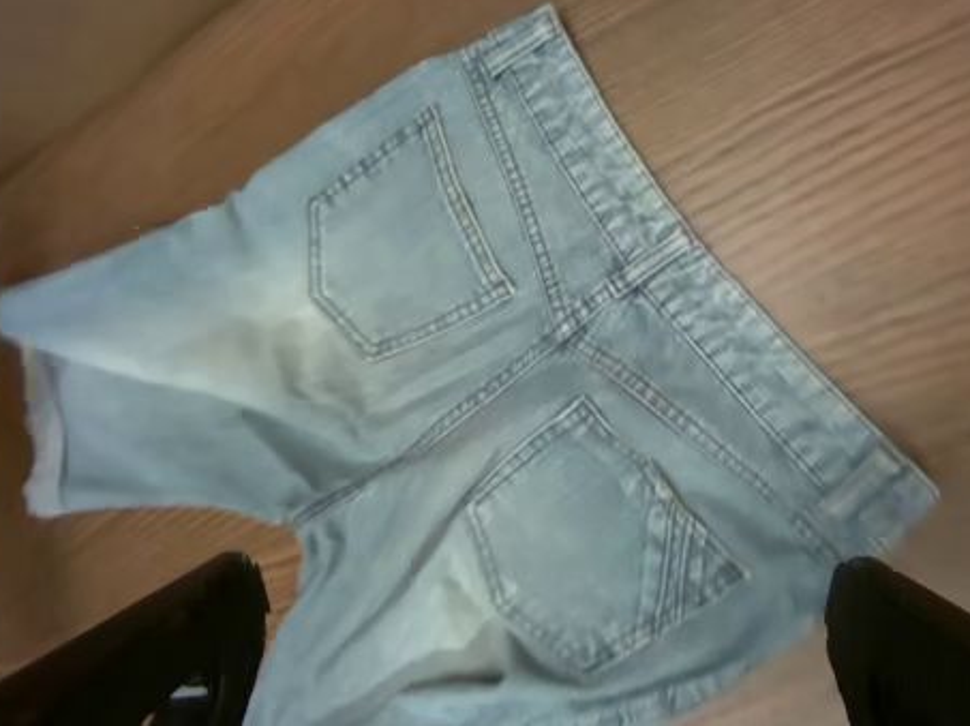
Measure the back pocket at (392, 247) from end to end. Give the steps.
True size ≈ 12.6 cm
Edges: (357, 164), (430, 335)
Size in pixels = sqrt((430 - 357)^2 + (335 - 164)^2) = 186 px
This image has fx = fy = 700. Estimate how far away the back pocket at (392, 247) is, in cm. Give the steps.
Depth = focal length * true size / size in pixels = 700 * 12.6 / 186 = 47.4 cm
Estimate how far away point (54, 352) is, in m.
0.556
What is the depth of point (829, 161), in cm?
35.9
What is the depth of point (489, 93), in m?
0.427
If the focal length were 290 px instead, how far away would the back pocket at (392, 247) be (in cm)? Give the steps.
Depth = focal length * true size / size in pixels = 290 * 12.6 / 186 = 19.6 cm
